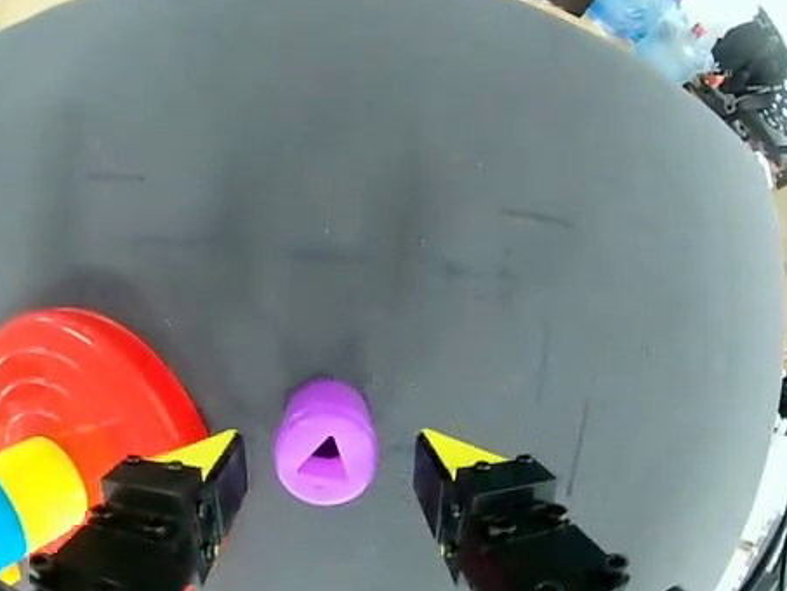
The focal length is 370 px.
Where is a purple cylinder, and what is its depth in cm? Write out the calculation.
Location: (325, 442)
Edges: (275, 442), (376, 442)
Size in the image = 376 − 275 = 101 px
Actual size ≈ 2.8 cm
Depth = focal length × actual size ÷ size in the image = 370 × 2.8 ÷ 101 = 10.3 cm
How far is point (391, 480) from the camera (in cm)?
15.0
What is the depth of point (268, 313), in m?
0.154
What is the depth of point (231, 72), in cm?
16.3
